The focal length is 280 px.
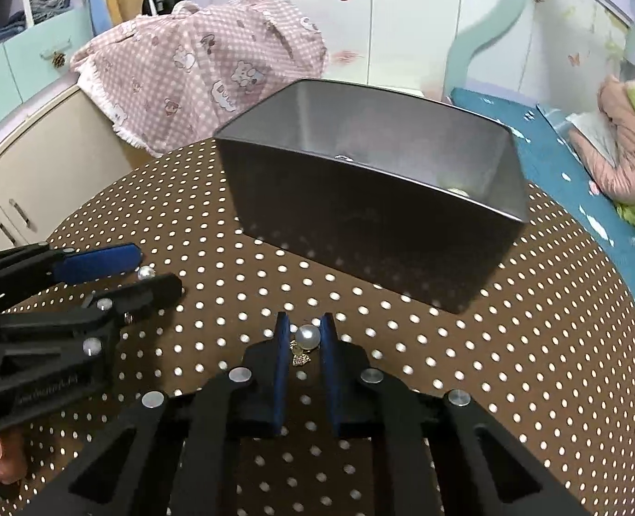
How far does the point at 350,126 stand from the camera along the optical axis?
7.17 inches

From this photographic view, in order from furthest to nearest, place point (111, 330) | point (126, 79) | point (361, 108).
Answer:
point (126, 79) > point (361, 108) > point (111, 330)

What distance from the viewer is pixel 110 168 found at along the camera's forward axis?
77.1 cm

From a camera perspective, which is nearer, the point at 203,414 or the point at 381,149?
the point at 203,414

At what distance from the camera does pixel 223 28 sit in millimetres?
539

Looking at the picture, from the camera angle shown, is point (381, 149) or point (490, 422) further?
point (381, 149)

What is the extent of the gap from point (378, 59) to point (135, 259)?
1.368 meters

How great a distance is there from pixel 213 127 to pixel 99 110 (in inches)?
18.60

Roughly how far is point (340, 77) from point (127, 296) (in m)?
1.411

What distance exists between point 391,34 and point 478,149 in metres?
1.263

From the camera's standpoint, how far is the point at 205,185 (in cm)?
20.7

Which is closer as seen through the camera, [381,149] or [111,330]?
[111,330]

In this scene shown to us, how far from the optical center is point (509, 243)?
9.0cm

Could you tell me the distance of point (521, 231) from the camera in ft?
0.279

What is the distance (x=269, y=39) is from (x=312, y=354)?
3.191 feet

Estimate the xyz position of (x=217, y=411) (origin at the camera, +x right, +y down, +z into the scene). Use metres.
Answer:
(-0.025, 0.040, 0.062)

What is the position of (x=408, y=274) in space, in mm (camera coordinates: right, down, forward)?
(44, 8, 131)

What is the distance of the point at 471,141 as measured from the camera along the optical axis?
0.148m

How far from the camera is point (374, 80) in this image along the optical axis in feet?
3.830

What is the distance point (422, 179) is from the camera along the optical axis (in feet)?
0.623

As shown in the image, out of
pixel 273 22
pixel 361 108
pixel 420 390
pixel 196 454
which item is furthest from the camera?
pixel 273 22

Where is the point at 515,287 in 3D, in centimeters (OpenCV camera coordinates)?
(12.1, 1.8, 14.2)
